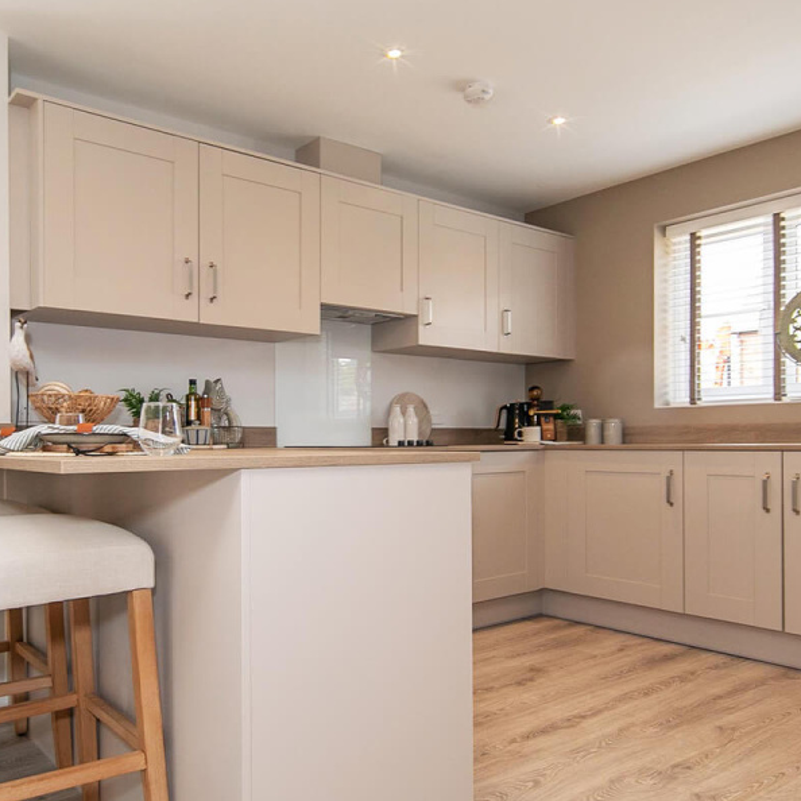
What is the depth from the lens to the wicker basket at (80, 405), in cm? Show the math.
Edge pixels: (29, 400), (120, 401)
Actual span parallel to the image plane ≈ 22.4 cm
Span in pixels = √((120 − 29)² + (401 − 400)²) = 91 px
Focal length ≈ 790 px
Depth = focal length × actual span ÷ span in pixels = 790 × 22.4 ÷ 91 = 194.5 cm
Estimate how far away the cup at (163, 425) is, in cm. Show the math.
Edge pixels: (161, 401), (161, 455)
Actual span parallel to the image plane ≈ 13.8 cm
Span in pixels = 455 − 401 = 54 px
Depth = focal length × actual span ÷ span in pixels = 790 × 13.8 ÷ 54 = 201.9 cm
